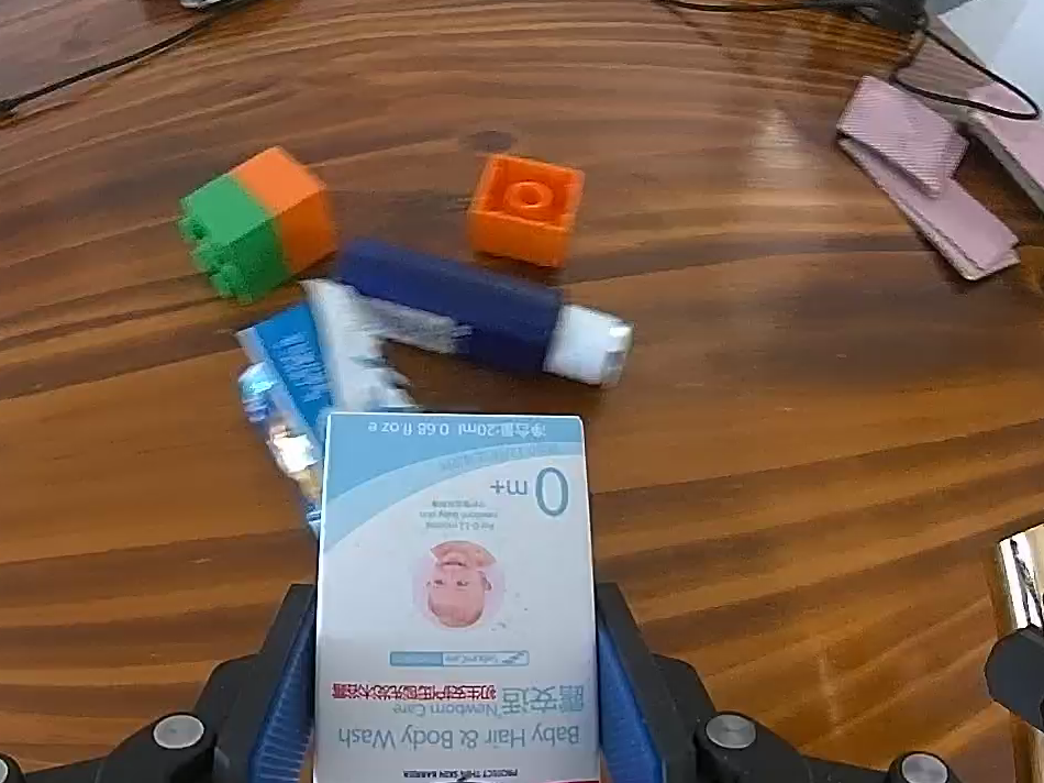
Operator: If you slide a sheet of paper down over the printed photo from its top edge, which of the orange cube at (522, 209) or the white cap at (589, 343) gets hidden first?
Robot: the orange cube
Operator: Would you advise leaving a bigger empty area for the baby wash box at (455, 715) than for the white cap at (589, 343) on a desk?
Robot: yes
